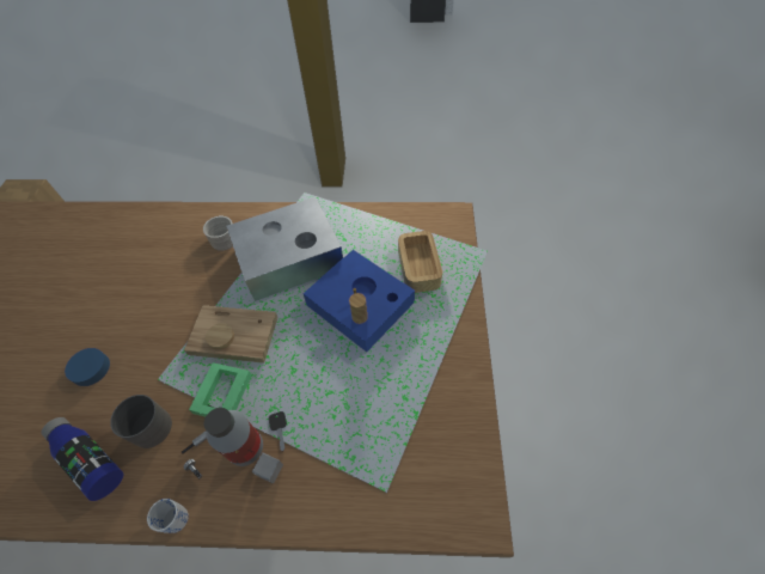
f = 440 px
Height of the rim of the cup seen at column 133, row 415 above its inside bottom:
5.0cm
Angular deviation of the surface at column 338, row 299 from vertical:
90°
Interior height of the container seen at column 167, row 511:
3.7cm
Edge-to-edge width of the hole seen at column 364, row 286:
3.8cm
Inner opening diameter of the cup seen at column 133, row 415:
5.2cm
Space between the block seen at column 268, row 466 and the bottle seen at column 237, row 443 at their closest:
1.0cm
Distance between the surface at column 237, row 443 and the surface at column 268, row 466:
6.0cm
